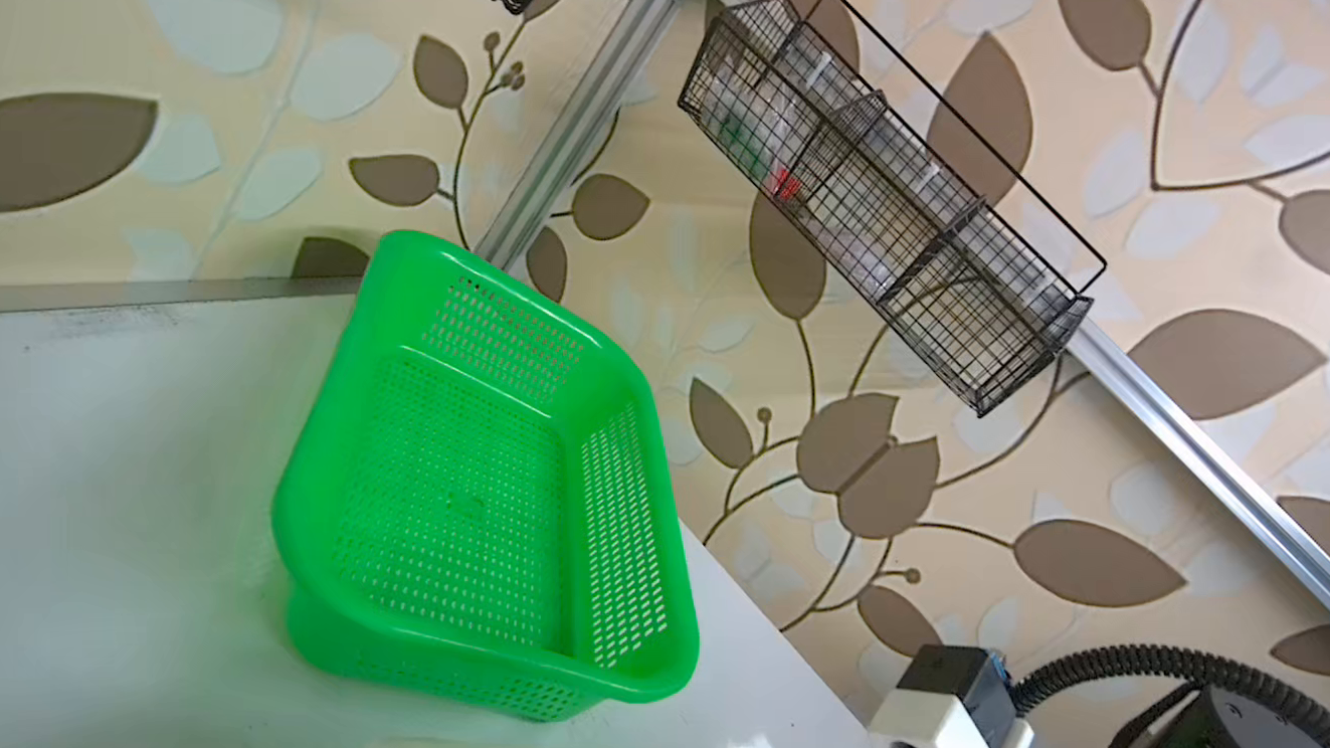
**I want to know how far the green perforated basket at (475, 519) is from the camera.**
52.2 centimeters.

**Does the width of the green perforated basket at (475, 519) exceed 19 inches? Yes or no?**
No.

